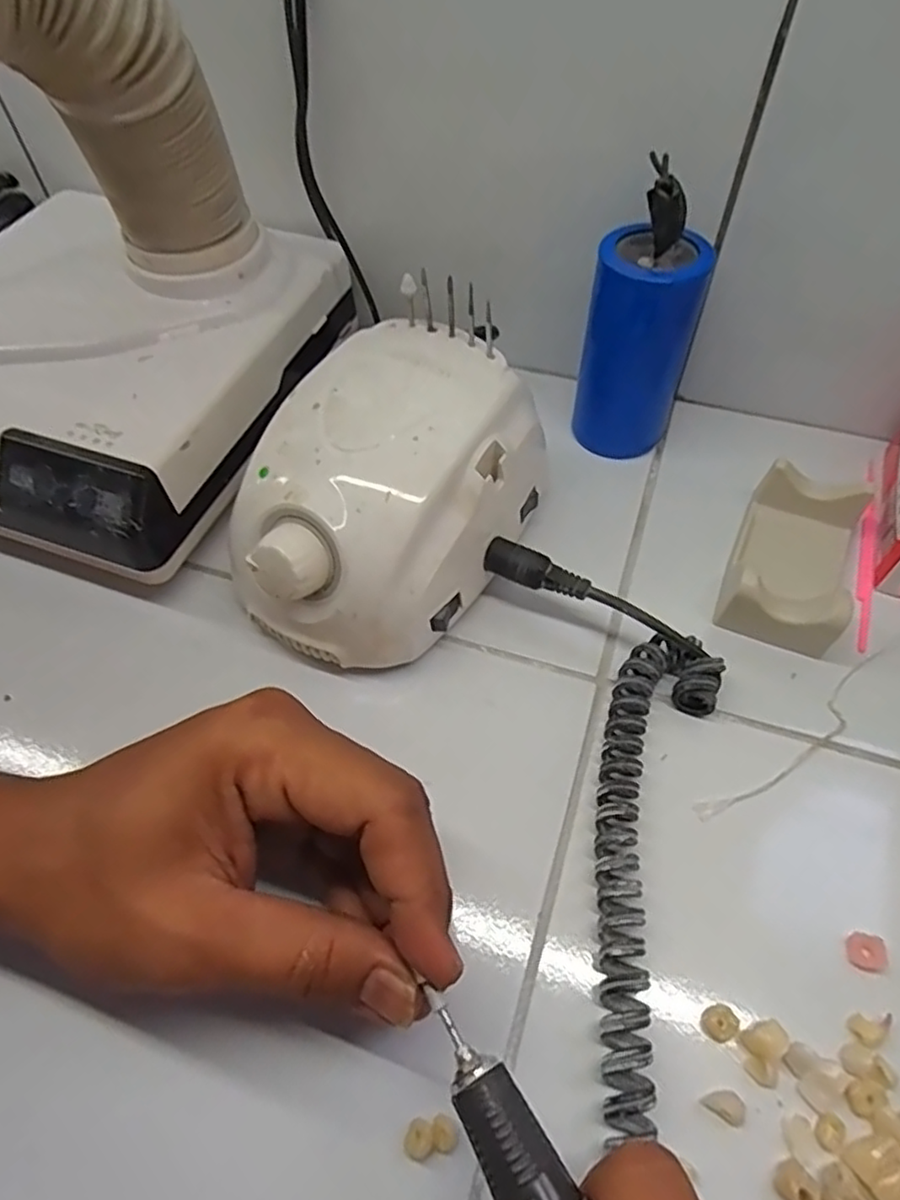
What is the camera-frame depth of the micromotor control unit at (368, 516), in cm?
29.7
